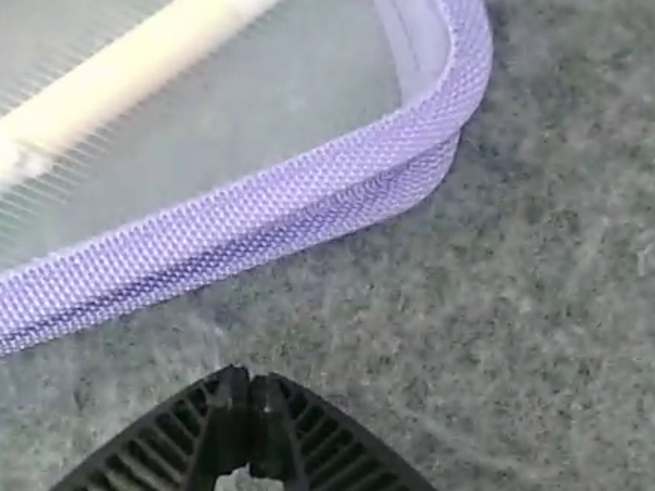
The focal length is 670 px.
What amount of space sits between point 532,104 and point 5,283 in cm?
12.5

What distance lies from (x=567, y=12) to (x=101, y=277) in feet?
0.41

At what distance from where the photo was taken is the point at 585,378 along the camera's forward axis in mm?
158

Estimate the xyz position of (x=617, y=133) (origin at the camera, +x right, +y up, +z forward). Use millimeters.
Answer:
(68, 26, 166)

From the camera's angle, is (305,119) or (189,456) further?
(305,119)

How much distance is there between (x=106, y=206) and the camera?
0.530 ft

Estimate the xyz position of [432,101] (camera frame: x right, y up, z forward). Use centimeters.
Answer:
(2.2, 3.0, 14.6)

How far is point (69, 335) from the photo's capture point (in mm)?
158

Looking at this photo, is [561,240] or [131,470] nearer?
[131,470]

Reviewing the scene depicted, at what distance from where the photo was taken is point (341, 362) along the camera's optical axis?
15.9 centimetres

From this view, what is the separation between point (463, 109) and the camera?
149mm

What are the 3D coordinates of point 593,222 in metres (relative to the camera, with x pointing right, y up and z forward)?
(0.062, 0.005, 0.163)

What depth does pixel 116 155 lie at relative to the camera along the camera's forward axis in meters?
0.16

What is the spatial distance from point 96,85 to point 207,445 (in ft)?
0.31

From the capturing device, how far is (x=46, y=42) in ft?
0.55

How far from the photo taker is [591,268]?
0.531ft

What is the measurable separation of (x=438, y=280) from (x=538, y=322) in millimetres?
25

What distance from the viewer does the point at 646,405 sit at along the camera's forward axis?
0.16 m

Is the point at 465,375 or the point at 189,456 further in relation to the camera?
the point at 465,375

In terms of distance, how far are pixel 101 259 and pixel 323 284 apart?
5.3 centimetres
